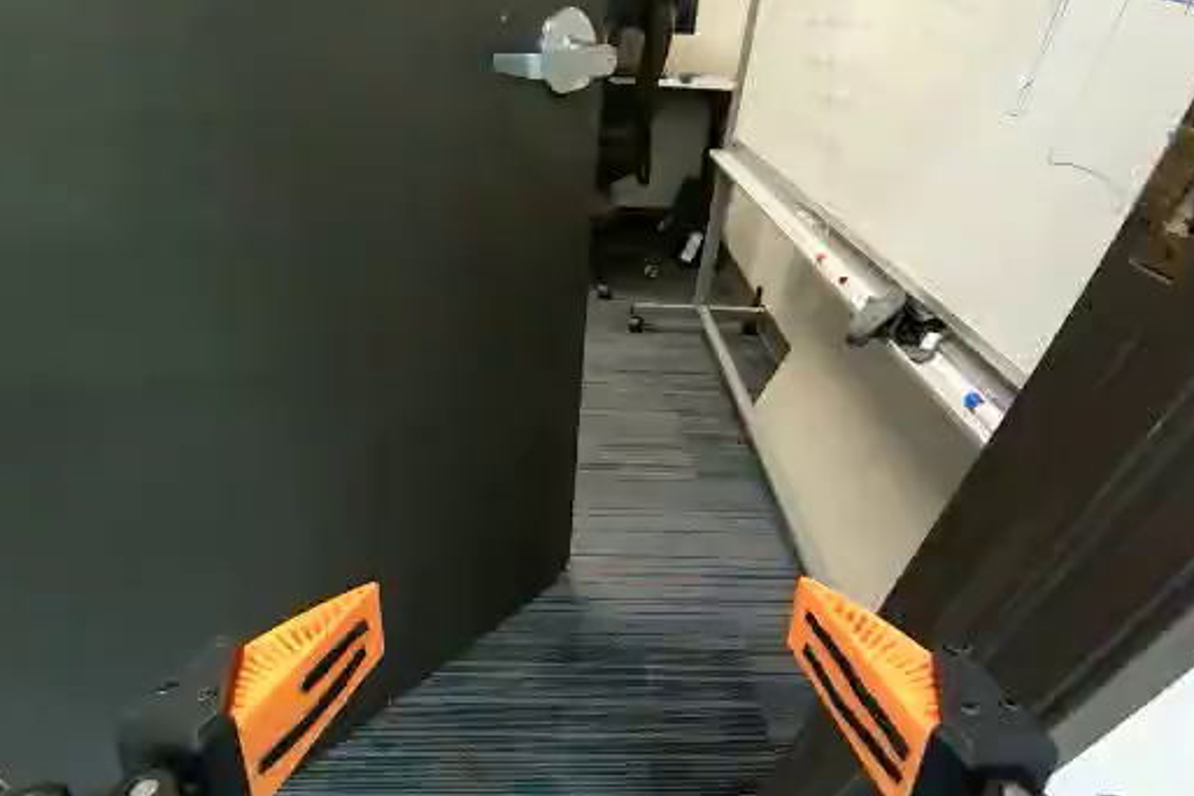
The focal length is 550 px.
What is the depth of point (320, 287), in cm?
58.6
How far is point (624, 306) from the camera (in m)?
2.492
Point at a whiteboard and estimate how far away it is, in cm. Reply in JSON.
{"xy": [978, 66], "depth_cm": 76.3}
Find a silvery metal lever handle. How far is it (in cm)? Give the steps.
Pixel: (569, 61)
Edges: (540, 38), (575, 90)
Size in the image = sqrt((575 - 540)**2 + (90 - 38)**2) = 63 px
True size ~ 6.7 cm
Depth = focal length * true size / size in the image = 550 * 6.7 / 63 = 58.5 cm
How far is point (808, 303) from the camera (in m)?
1.914
